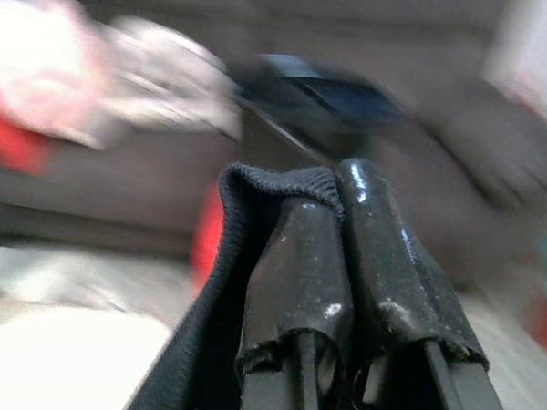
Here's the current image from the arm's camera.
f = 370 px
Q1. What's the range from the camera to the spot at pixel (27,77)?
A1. around 0.907 m

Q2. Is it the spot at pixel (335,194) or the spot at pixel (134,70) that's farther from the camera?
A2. the spot at pixel (134,70)

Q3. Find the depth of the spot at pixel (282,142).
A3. around 0.618 m

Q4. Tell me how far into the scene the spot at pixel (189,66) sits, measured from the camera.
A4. around 1.041 m

